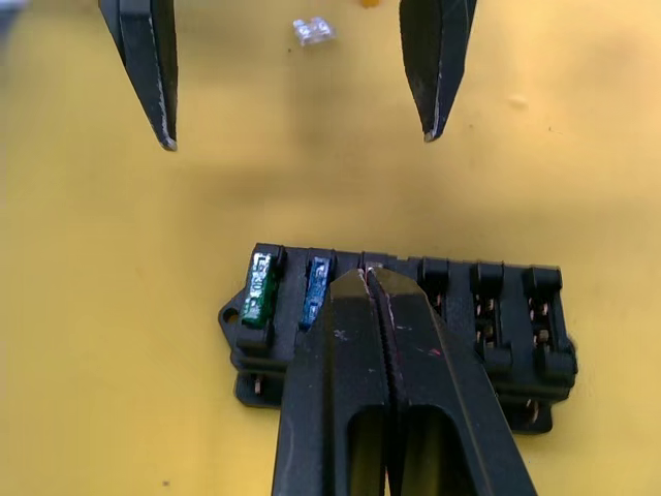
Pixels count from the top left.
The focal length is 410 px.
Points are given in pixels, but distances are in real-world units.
Straight-line distance, pixel column 310, row 135 to pixel column 278, row 268? No need to be exact.

8 cm

Is pixel column 278, row 268 set back farther from the camera than pixel column 401, row 326? True or false?

true

Let me know the depth of pixel column 148, row 104. No need to be exact.

10 cm

